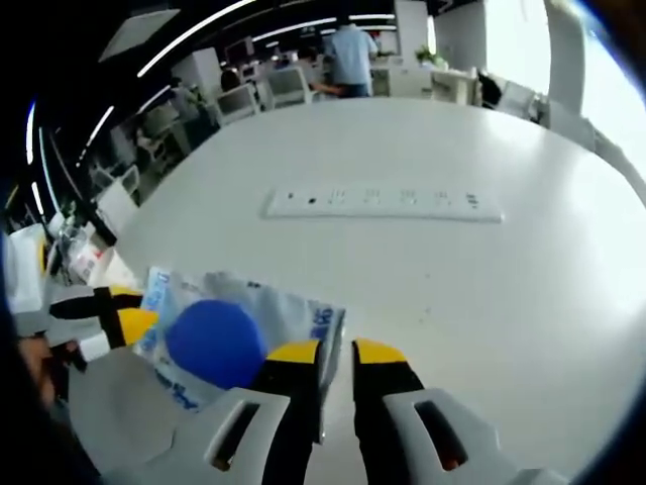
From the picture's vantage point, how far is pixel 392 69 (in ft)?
6.115

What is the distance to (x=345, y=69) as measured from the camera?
1628 mm

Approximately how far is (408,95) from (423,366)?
2.969 m

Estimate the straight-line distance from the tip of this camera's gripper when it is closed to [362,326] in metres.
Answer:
0.028

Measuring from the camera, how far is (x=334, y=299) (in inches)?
6.71

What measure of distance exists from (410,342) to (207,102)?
11.850 feet

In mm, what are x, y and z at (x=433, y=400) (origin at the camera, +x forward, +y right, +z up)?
(51, 33, -51)

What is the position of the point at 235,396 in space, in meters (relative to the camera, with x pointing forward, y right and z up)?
(0.049, -0.030, -0.047)

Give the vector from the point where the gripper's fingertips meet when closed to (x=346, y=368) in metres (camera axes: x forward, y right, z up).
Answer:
(0.006, -0.001, -0.031)

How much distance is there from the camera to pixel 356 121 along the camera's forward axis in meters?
0.427

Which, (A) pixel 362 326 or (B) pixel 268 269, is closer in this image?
(A) pixel 362 326

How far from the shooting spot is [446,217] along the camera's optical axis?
20.8 centimetres

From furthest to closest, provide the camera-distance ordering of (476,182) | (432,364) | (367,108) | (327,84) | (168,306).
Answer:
(327,84)
(367,108)
(476,182)
(168,306)
(432,364)

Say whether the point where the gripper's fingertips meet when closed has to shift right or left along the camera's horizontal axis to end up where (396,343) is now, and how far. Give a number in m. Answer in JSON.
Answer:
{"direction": "right", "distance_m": 0.035}

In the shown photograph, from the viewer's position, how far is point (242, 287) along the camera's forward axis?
0.174 meters

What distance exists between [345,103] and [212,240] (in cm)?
58.2

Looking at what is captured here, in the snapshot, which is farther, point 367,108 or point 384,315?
point 367,108

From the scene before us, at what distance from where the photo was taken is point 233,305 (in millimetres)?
163

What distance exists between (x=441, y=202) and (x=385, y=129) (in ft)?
0.789

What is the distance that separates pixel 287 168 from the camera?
32.3 cm

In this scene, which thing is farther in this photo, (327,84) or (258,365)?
(327,84)

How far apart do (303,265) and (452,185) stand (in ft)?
0.698

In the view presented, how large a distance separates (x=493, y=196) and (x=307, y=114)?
1.728ft

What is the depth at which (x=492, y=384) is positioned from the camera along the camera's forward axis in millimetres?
99

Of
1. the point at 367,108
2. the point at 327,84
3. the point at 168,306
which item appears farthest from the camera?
the point at 327,84

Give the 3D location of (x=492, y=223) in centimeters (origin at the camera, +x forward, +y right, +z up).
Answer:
(19.2, 18.0, 2.5)

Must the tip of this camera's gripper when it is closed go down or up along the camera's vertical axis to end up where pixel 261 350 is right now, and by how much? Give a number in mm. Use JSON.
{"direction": "down", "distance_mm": 21}
